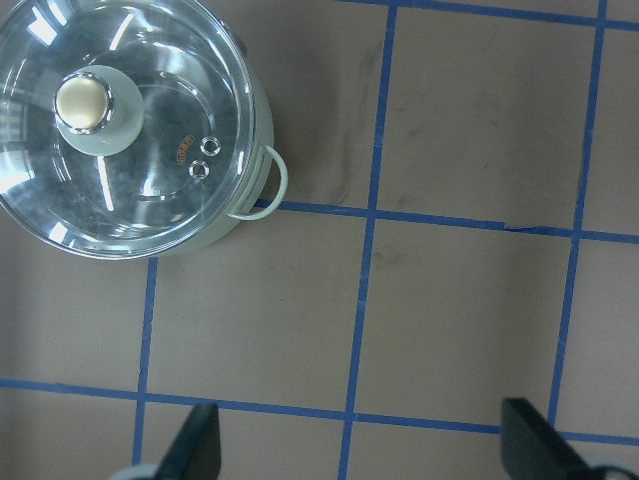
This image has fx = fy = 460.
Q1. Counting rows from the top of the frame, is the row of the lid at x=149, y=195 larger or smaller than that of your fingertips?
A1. smaller

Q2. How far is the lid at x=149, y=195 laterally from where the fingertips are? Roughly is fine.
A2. 175 millimetres left

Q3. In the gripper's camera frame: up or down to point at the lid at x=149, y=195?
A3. up

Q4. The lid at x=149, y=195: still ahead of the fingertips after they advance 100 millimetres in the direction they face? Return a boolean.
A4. true

